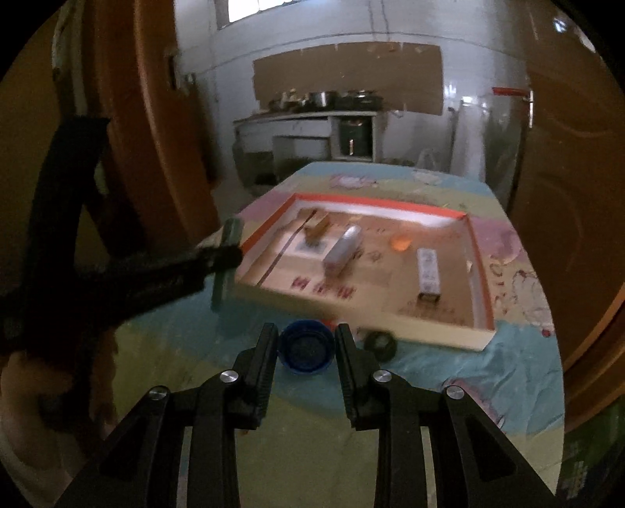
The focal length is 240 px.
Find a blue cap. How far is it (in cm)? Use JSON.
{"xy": [307, 347], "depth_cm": 11.4}
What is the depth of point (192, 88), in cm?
193.3
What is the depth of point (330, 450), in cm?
14.2
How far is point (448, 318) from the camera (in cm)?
21.9
